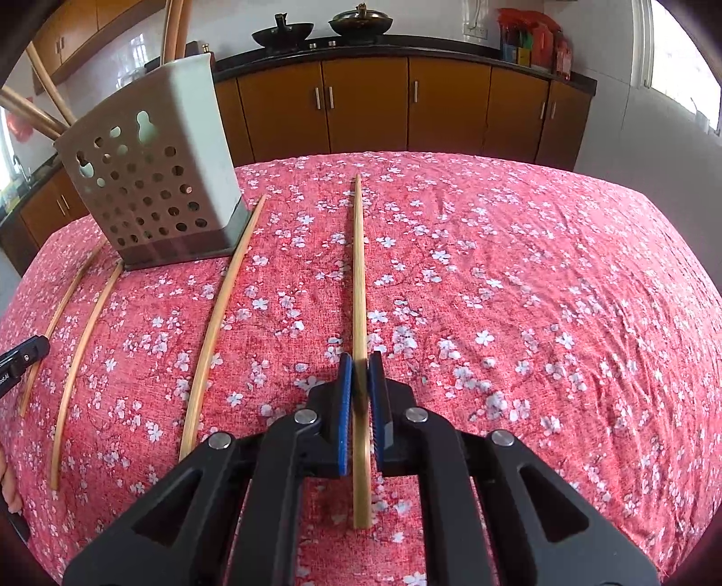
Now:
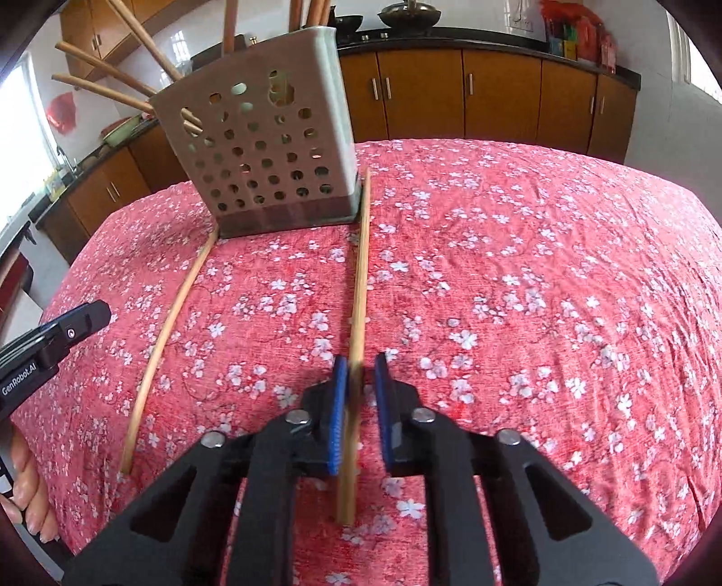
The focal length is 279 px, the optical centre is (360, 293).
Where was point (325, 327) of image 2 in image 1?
[186, 368]
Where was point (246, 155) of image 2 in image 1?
[130, 194]
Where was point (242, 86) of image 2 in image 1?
[118, 129]
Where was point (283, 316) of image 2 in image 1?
[157, 355]
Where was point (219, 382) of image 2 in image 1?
[110, 414]
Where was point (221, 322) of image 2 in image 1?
[114, 358]
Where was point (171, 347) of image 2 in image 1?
[80, 379]
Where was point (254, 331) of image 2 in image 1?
[134, 369]
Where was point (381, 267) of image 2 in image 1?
[242, 305]
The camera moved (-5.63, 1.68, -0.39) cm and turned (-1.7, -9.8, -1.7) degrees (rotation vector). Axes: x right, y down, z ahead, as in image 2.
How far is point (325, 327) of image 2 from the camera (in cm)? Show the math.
Match in image 1: (186, 368)
Lens distortion: too large to triangulate
Depth ≈ 15.0 cm
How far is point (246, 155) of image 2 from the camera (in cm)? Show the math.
Match in image 1: (130, 194)
Lens distortion: too large to triangulate
Depth ≈ 16.5 cm
